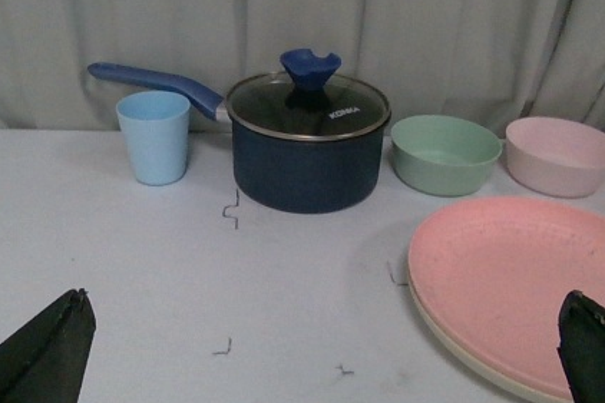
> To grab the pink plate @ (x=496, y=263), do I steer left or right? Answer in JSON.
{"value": "right"}
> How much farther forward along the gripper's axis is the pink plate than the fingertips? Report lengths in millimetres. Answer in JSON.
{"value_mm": 318}
